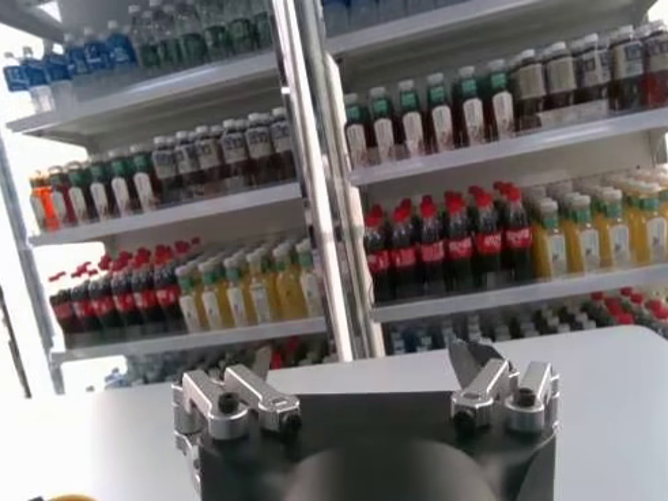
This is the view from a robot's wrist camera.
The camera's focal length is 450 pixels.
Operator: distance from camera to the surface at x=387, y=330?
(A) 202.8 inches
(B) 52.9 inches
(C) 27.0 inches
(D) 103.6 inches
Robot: B
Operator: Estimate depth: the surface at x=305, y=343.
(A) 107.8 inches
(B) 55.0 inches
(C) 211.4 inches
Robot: B
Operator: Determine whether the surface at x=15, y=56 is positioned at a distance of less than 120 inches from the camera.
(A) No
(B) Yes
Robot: B
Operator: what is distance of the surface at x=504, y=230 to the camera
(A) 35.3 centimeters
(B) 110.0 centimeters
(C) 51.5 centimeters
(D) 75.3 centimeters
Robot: B
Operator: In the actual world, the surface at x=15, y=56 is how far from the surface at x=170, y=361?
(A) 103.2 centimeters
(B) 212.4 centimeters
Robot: A
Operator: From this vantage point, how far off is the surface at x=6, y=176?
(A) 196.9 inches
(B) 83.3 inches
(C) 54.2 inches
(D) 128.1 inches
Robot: B
